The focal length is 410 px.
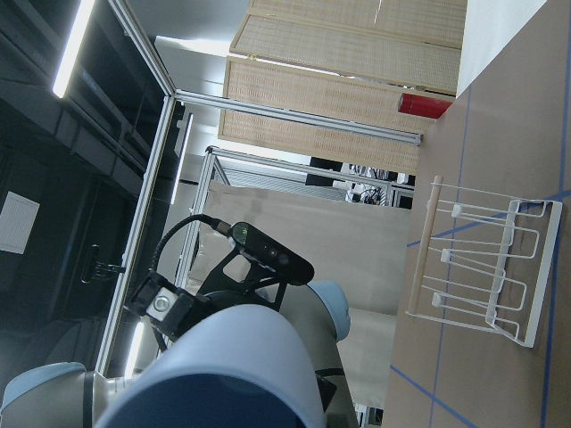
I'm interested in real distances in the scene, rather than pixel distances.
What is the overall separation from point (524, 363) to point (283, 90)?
1.548m

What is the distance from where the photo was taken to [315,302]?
0.513 metres

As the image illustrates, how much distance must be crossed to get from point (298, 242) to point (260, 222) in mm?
205

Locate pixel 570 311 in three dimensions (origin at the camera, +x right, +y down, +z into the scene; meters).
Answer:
(0.389, 0.136, 0.560)

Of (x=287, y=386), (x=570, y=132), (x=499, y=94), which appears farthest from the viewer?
(x=499, y=94)

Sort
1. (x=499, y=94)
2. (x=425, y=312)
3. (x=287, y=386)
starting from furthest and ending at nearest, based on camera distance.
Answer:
(x=425, y=312) → (x=499, y=94) → (x=287, y=386)

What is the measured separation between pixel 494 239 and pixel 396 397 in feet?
2.134

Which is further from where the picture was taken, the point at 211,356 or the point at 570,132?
the point at 570,132

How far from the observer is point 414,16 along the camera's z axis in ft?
7.003

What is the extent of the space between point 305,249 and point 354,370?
59.2 cm

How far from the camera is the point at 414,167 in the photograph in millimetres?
1960

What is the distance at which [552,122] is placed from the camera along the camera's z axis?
685 mm

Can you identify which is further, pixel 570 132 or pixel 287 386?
pixel 570 132

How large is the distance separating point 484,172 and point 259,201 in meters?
1.258

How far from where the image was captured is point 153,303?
0.950 ft

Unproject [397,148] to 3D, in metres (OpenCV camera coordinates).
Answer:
(0.533, -0.306, 1.964)

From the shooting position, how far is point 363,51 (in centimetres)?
200.8

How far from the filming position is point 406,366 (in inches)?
46.53

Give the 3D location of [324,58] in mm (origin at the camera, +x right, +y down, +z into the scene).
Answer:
(183, -731, 1950)

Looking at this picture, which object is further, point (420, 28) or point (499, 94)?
point (420, 28)

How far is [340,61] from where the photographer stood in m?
1.948

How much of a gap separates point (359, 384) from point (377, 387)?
0.083 m

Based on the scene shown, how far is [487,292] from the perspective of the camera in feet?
2.501
